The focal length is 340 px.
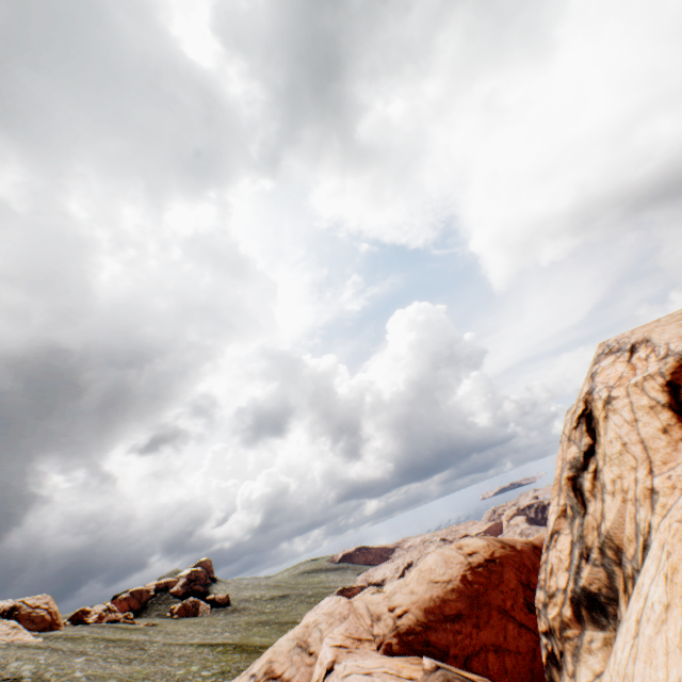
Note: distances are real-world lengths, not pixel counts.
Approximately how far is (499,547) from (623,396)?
13140mm

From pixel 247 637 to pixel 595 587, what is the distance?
2767 inches

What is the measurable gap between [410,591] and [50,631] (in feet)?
232

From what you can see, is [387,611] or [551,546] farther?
[387,611]

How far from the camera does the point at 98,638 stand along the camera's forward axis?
2071 inches

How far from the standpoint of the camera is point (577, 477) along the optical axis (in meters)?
12.5

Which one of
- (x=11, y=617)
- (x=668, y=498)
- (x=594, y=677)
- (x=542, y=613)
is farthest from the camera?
(x=11, y=617)

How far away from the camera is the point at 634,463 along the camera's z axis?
10031 millimetres

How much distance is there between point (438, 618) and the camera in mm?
16766

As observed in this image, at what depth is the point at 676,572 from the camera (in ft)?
23.6

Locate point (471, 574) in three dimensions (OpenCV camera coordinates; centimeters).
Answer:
(690, 1237, 1803)

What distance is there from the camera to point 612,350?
498 inches

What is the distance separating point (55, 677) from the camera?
88.0ft

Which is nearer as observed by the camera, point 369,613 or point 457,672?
point 457,672

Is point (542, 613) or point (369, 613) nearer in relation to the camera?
point (542, 613)

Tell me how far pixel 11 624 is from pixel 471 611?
7123 centimetres

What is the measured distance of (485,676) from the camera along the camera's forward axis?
15.3 m

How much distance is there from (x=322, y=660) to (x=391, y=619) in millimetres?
3980

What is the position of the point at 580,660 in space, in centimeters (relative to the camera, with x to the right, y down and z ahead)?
(745, 994, 1062)

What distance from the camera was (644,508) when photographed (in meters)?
9.23

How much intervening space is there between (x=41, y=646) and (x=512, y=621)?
212 feet

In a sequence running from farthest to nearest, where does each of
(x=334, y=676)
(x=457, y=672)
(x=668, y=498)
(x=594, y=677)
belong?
(x=334, y=676) > (x=457, y=672) > (x=594, y=677) > (x=668, y=498)

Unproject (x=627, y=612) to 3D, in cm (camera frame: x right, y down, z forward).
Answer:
(765, 725, 912)
